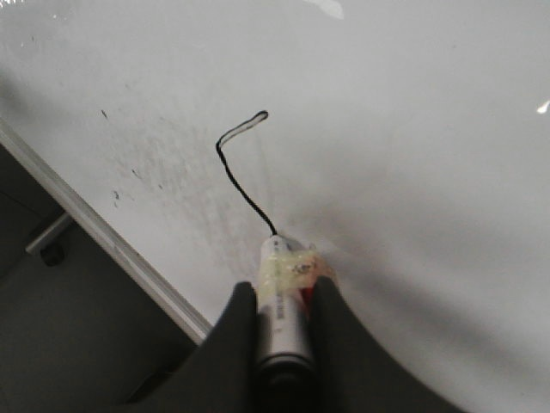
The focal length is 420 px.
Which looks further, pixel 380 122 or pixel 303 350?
pixel 380 122

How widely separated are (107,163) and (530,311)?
256 mm

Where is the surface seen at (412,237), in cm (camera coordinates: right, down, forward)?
(5.6, 1.7, 17.6)

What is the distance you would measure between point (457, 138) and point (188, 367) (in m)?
0.125

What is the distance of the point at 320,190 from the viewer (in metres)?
0.195

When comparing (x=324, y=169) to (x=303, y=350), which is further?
(x=324, y=169)

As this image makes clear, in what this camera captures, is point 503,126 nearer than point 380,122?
Yes

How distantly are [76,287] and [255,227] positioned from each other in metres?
1.242

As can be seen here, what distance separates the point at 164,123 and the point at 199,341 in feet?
0.458

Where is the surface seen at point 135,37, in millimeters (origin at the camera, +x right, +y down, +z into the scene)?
(-80, -89, 237)

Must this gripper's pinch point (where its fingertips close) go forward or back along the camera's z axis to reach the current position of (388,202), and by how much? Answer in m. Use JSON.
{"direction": "forward", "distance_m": 0.060}

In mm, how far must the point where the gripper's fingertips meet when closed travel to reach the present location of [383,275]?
85

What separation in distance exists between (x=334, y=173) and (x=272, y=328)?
109 millimetres

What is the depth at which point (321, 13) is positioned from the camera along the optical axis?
171mm

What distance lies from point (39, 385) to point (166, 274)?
120.4cm

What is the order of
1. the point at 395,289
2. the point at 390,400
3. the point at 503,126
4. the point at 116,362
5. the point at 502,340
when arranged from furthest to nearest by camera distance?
the point at 116,362 → the point at 395,289 → the point at 502,340 → the point at 503,126 → the point at 390,400

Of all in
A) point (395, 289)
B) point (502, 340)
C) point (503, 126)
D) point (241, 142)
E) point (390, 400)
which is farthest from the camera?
point (241, 142)

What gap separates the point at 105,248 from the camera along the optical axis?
1.020 feet

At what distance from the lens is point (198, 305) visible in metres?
0.274

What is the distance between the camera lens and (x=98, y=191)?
0.305m

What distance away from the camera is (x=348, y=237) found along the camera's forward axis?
7.62 inches

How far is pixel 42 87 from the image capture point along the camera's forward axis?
311mm

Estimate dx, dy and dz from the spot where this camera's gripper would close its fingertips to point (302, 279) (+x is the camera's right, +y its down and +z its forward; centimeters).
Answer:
(0.6, -0.9, -0.2)

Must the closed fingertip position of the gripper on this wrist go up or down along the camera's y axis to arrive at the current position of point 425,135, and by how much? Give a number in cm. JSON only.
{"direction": "up", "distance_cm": 5.5}

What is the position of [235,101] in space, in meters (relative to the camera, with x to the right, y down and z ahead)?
(-0.021, -0.047, 0.209)

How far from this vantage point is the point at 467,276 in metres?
0.167

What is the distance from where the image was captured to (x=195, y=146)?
0.770 feet
